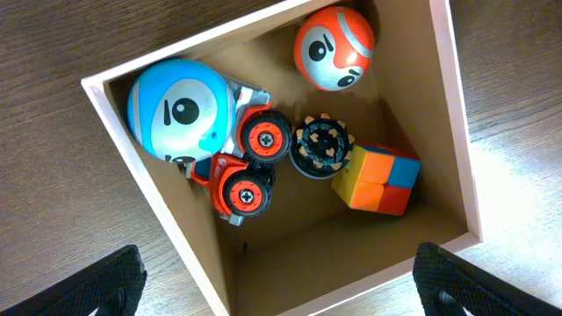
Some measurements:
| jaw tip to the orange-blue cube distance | 15.7 centimetres |
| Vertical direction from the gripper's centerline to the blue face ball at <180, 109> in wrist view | Up |
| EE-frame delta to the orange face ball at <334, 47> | Right: 3.5 centimetres; up: 5.5 centimetres; forward: 13.3 centimetres |
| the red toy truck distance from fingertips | 11.6 centimetres |
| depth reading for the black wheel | 23.4 centimetres |
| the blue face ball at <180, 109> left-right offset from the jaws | Left: 5.0 centimetres |
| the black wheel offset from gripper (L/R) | Right: 3.4 centimetres |
